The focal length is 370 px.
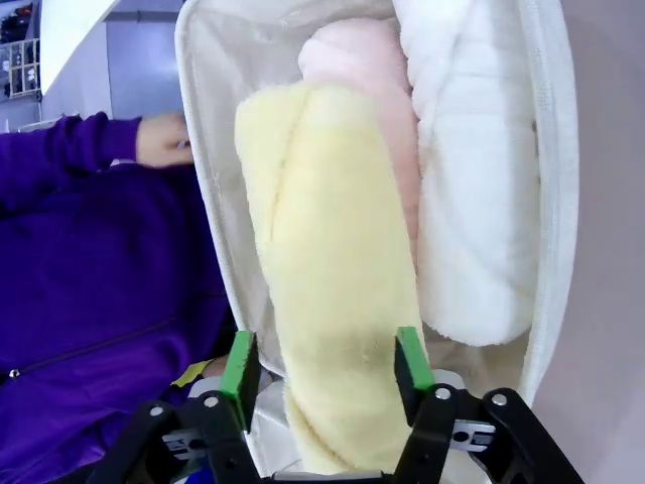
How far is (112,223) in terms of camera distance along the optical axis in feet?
1.31

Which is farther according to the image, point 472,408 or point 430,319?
point 430,319

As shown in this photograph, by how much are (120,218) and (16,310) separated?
0.18 m

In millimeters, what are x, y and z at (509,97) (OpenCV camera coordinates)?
(91, -73, 151)

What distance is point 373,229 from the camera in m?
0.16

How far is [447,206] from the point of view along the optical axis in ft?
0.64

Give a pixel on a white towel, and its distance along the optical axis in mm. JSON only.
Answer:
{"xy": [474, 202], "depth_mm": 180}

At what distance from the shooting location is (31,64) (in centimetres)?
253.4

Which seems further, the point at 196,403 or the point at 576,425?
the point at 576,425

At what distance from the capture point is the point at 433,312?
8.57 inches

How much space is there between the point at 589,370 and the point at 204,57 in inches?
14.51

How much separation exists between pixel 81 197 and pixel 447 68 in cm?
43.1

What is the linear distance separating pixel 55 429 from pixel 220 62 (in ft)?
1.53

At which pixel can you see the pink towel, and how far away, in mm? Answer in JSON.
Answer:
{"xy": [368, 71], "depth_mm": 203}

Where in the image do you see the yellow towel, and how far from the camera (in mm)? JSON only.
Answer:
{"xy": [323, 232], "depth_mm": 159}

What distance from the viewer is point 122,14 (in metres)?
1.07

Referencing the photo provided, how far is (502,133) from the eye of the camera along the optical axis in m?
0.16

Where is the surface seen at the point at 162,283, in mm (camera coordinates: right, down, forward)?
(-201, 46, 431)

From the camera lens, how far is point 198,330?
0.48 meters

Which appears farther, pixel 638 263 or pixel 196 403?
pixel 638 263
